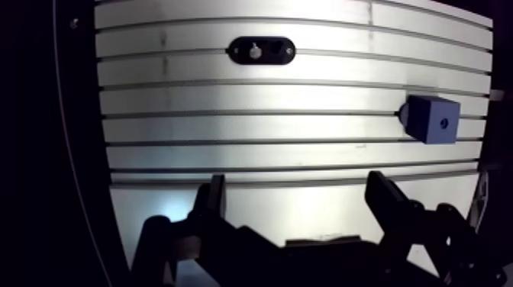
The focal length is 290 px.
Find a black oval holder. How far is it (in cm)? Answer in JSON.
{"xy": [271, 58], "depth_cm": 43.9}
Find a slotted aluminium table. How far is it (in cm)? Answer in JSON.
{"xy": [252, 153], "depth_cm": 49.8}
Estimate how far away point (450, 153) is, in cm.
51.6
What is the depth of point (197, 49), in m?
0.445
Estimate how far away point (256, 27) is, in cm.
43.7
